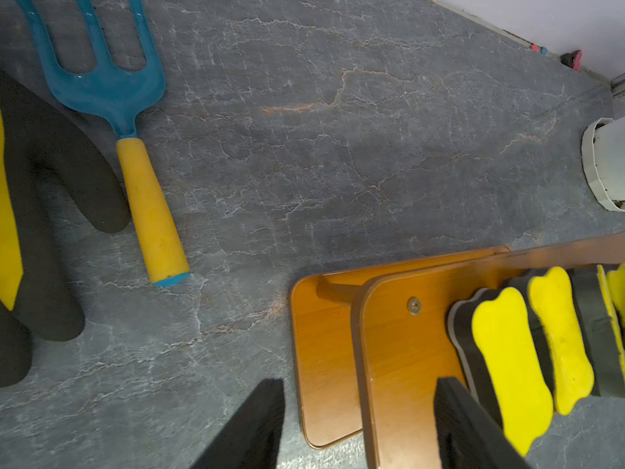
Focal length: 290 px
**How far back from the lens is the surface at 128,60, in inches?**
9.8 in.

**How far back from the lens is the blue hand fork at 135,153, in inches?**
8.9 in.

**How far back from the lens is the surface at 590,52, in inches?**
18.6 in.

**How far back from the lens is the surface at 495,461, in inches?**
2.3 in.

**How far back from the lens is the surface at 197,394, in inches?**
9.3 in.

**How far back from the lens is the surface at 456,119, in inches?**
13.9 in.

